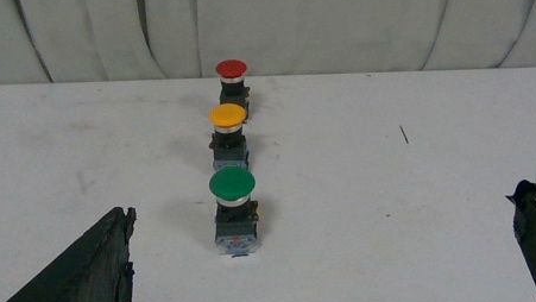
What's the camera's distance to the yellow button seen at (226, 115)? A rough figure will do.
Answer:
The depth is 49cm.
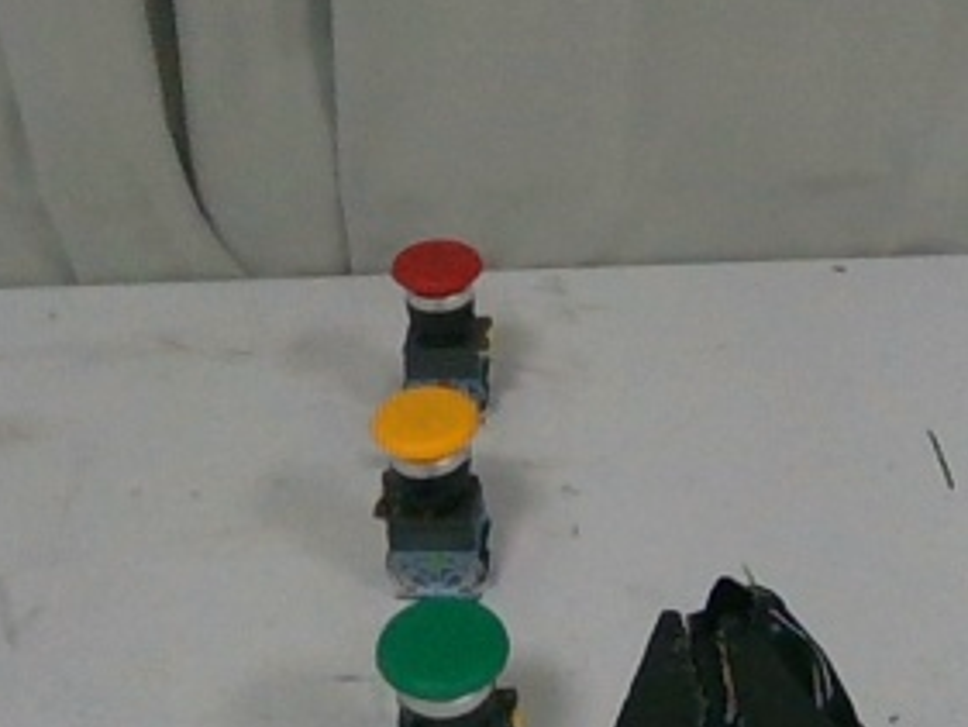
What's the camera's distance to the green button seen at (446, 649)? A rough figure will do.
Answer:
The depth is 39cm.
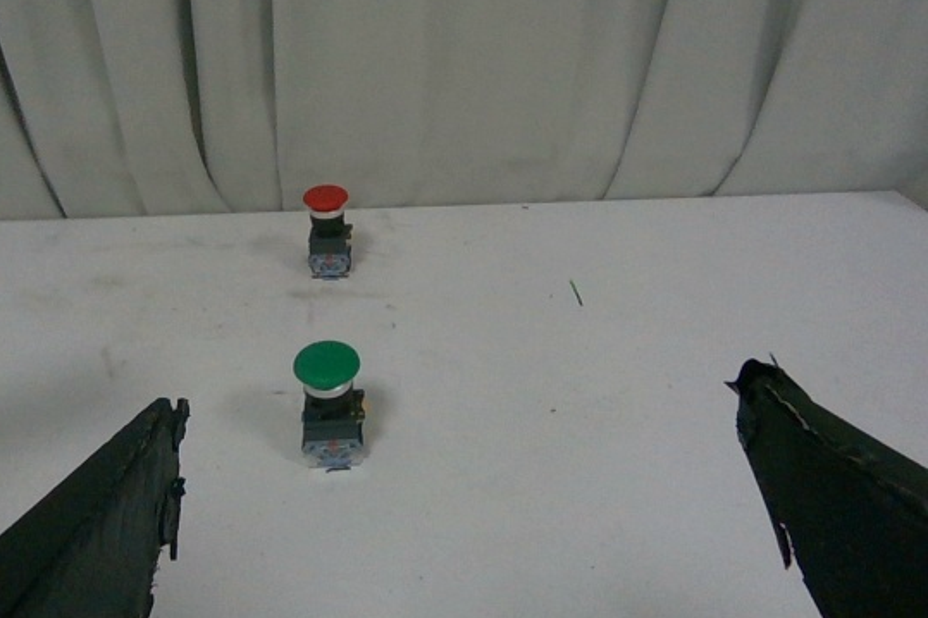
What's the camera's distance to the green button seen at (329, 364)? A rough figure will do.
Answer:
The depth is 39cm.
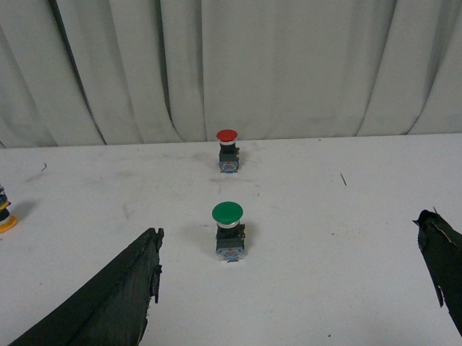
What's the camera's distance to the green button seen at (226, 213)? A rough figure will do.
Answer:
The depth is 39cm.
